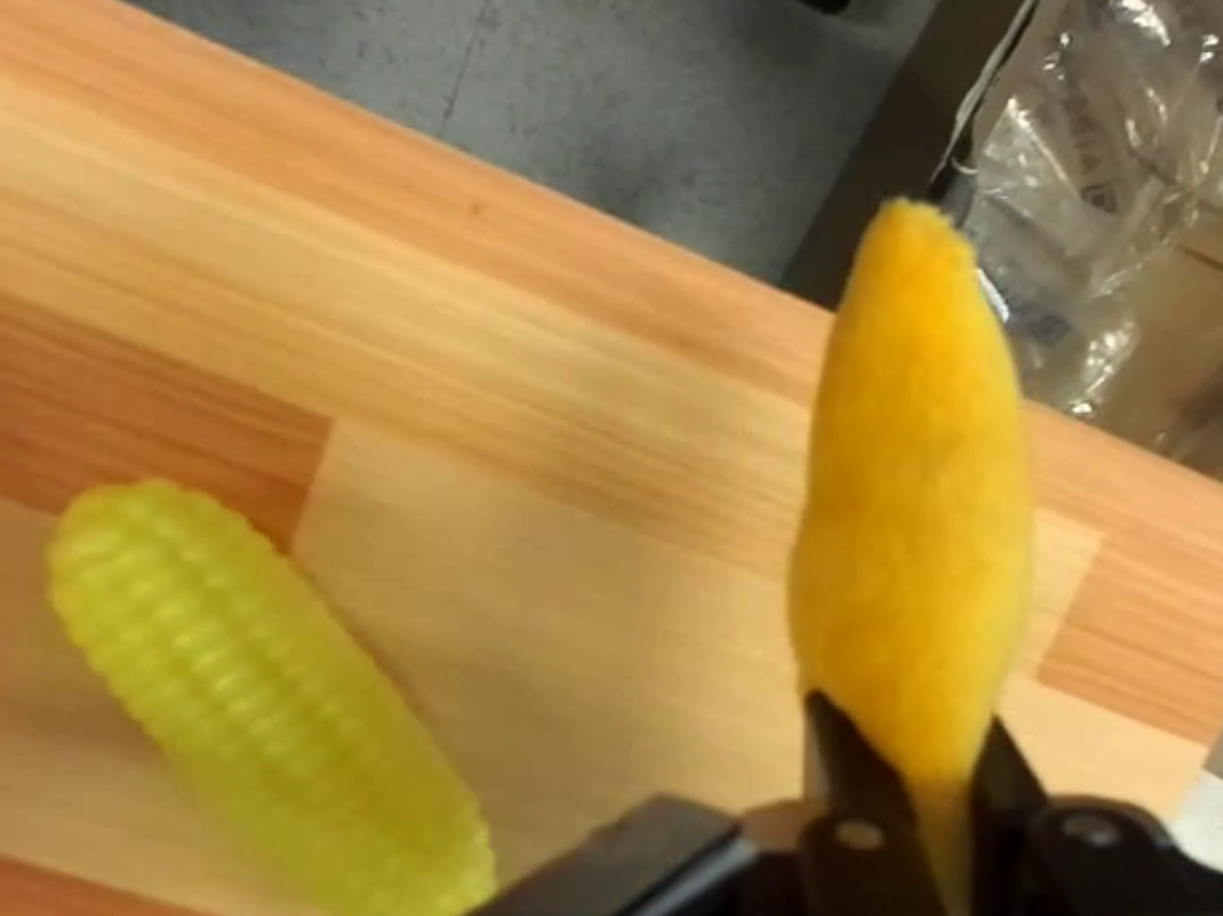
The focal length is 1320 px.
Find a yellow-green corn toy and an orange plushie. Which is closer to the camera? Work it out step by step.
Yellow-green corn toy: at (276, 713), depth: about 20.1 cm
Orange plushie: at (917, 469), depth: about 15.1 cm
Depths: 15.1 < 20.1
Closer to the camera: orange plushie
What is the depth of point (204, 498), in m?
0.20
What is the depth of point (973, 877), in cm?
14.4
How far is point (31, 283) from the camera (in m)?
0.21
